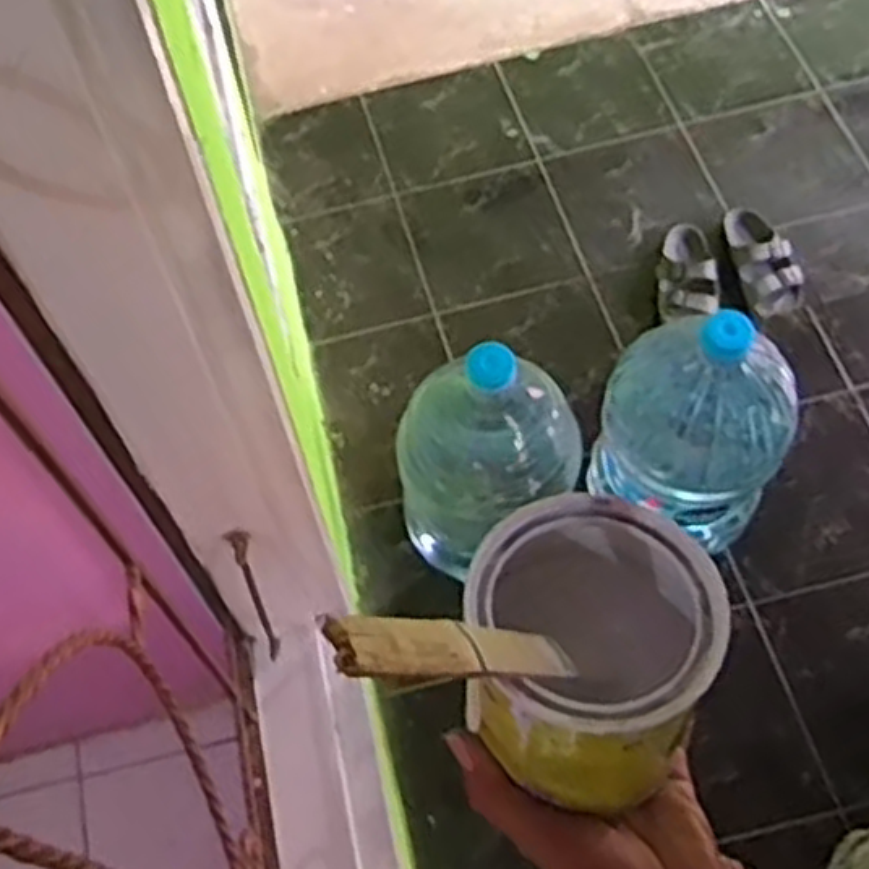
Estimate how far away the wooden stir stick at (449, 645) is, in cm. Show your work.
Edge pixels: (331, 645), (568, 658)
Actual size ≈ 8.7 cm
Apparent size = √((568 − 331)² + (658 − 645)²) = 237 px
Focal length ≈ 1050 px
Depth = focal length × actual size ÷ apparent size = 1050 × 8.7 ÷ 237 = 38.5 cm
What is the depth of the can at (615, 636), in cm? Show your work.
Edge pixels: (596, 495), (596, 813)
Actual size ≈ 14.3 cm
Apparent size = 813 − 495 = 318 px
Depth = focal length × actual size ÷ apparent size = 1050 × 14.3 ÷ 318 = 47.2 cm
